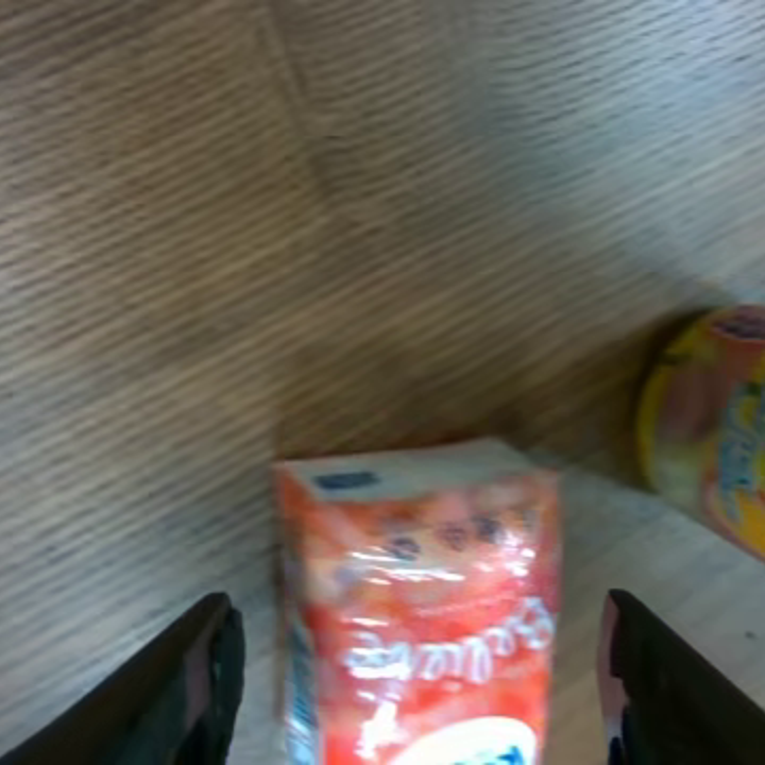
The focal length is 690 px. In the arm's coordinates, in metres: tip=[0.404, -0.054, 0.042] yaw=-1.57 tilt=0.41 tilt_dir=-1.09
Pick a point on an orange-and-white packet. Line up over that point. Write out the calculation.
Orange-and-white packet: pixel (423, 538)
Where the gripper would land: (363, 544)
Gap right in the picture: about 0.011 m
Gap up in the picture: about 0.000 m
Picture right, in the arm's axes = (cos(yaw), sin(yaw)) = (cos(-1.57), sin(-1.57)) = (0.001, -1.000)
Picture up, in the arm's axes = (-sin(yaw), cos(yaw)) = (1.000, 0.001)
Move = gap right * picture right + gap up * picture up = 0.011 * (0.001, -1.000) + 0.000 * (1.000, 0.001) = (0.000, -0.011) m
Target = tip + move = (0.404, -0.054) + (0.000, -0.011) = (0.404, -0.065) m
Distance to move = sqrt(0.000^2 + (-0.011)^2) = 0.011 m
Lined up before moving (within 0.02 m)? 0.011 < 0.02, so yes
